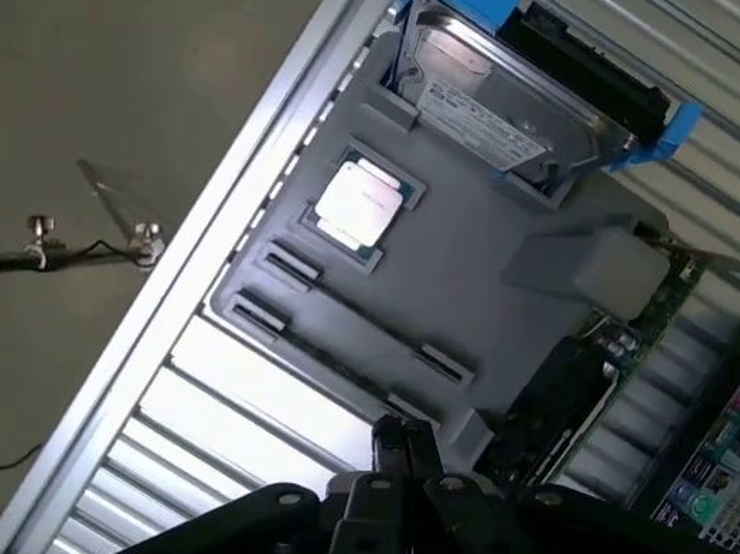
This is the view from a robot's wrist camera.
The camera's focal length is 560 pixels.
> Need the farther of the point at (495, 305) and the point at (20, 208) from the camera.
a. the point at (495, 305) b. the point at (20, 208)
b. the point at (20, 208)
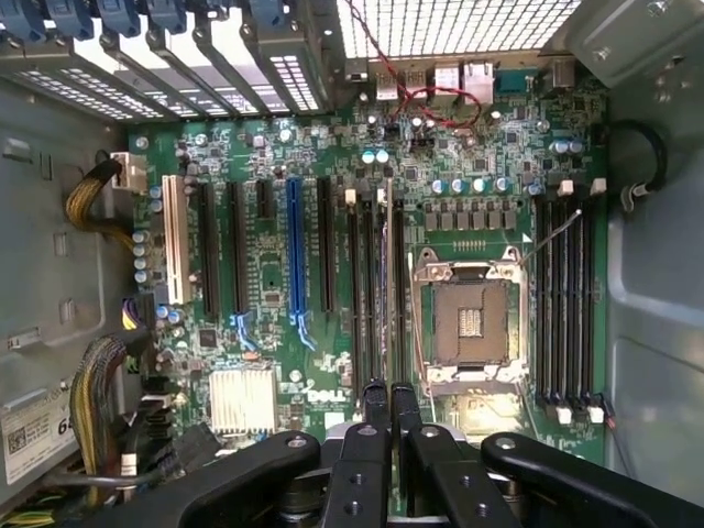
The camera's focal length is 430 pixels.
> Need the farther of the point at (312, 45) and the point at (662, 263) from the camera.
a. the point at (312, 45) b. the point at (662, 263)
b. the point at (662, 263)
